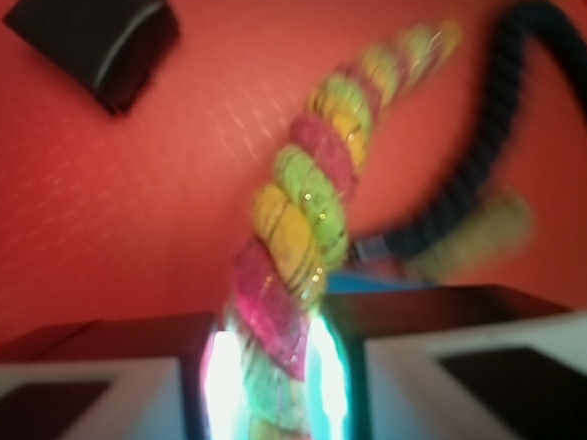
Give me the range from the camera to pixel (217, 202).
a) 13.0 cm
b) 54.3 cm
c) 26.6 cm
a
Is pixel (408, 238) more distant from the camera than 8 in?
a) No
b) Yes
a
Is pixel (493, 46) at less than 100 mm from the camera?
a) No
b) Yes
a
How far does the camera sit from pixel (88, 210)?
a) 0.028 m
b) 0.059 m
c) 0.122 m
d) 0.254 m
c
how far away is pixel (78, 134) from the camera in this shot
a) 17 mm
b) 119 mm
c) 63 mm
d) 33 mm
b
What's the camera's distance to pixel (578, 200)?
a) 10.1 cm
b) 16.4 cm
b
